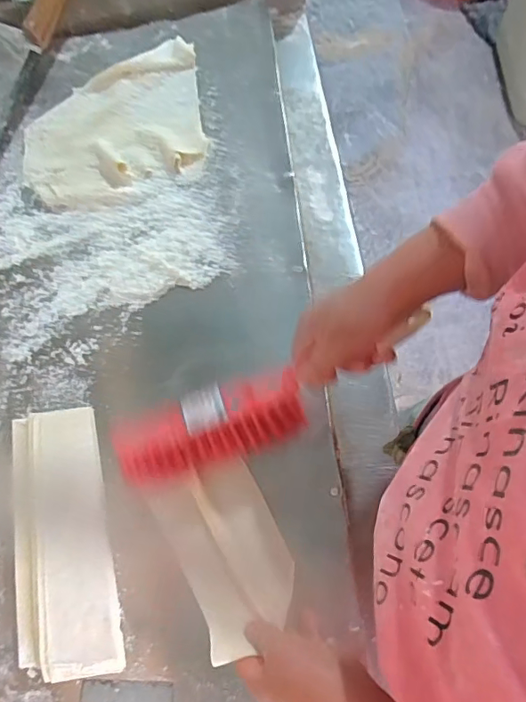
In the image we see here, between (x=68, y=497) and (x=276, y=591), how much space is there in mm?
226

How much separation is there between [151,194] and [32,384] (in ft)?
0.825

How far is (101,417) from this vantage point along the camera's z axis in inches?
20.98

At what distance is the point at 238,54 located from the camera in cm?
71.5

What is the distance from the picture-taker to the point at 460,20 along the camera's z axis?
204.4 centimetres

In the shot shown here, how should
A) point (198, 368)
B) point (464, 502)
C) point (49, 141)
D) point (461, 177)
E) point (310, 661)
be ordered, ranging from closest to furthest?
point (464, 502)
point (310, 661)
point (198, 368)
point (49, 141)
point (461, 177)

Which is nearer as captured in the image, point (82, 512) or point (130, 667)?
point (130, 667)

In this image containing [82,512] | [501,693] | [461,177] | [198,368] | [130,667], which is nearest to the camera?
[501,693]

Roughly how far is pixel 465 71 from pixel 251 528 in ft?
6.613

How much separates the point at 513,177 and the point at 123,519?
435 millimetres

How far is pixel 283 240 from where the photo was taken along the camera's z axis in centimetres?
59.7

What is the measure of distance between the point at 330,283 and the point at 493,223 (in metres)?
0.255

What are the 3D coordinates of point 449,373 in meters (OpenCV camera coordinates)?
(0.524, 0.075, 1.412)

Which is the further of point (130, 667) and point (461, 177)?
point (461, 177)

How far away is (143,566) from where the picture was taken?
1.559 feet

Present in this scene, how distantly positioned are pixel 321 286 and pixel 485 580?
43.2 centimetres

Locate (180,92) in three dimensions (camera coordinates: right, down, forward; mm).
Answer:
(-95, -292, 699)

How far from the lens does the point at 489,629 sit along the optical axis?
185mm

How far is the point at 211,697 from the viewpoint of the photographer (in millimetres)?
412

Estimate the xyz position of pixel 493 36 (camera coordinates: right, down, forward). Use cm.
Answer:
(83.1, -107.4, 205.8)

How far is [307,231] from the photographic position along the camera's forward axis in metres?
0.627

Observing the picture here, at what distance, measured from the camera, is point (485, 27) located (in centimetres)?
206.1
